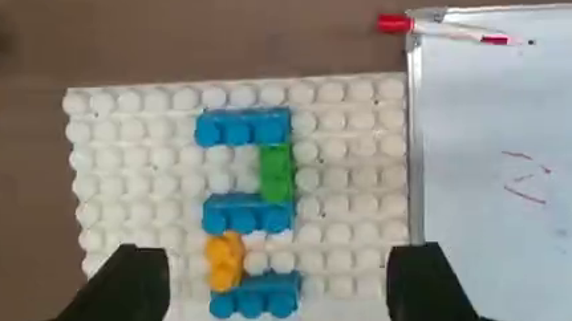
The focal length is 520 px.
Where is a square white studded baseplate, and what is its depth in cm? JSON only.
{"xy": [143, 177], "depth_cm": 57.4}
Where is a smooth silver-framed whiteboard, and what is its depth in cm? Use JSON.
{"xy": [547, 147], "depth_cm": 55.1}
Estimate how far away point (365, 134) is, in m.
0.549
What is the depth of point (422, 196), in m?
0.563
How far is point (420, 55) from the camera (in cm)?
54.3
